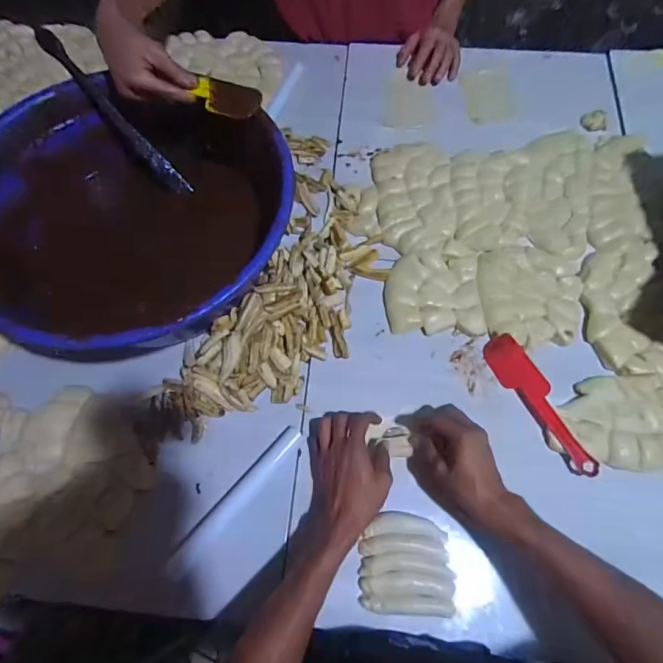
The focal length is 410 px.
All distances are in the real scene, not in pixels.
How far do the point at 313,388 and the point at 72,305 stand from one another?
364 millimetres

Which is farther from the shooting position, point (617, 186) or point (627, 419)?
point (617, 186)

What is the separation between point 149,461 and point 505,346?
50.2cm

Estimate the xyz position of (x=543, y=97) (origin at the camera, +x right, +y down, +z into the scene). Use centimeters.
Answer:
(39.4, -43.3, 77.9)

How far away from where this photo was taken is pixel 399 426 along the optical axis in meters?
0.54

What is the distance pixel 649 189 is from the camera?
2.283 feet

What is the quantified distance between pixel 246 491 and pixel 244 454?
0.04 m

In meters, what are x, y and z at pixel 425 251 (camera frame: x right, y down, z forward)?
(0.143, -0.121, 0.631)

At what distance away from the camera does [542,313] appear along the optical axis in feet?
1.90

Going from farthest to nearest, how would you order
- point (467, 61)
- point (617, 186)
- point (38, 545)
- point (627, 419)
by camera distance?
1. point (467, 61)
2. point (617, 186)
3. point (627, 419)
4. point (38, 545)

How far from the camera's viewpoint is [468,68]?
2.581 feet

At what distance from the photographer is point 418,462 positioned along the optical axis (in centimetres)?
49.9

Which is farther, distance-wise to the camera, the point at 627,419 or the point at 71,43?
the point at 71,43

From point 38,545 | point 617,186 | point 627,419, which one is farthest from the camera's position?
point 617,186

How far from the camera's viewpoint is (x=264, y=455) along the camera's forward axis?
52.8 cm

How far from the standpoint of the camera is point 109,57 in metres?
0.53

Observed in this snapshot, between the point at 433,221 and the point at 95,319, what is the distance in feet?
1.75

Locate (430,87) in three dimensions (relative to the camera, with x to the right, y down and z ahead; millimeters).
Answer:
(188, -460, 789)

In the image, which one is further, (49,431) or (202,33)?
(202,33)

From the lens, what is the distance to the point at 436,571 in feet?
1.52

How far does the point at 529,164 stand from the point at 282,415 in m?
0.56

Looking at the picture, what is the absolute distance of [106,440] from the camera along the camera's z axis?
530 millimetres

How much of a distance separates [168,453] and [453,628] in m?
0.40
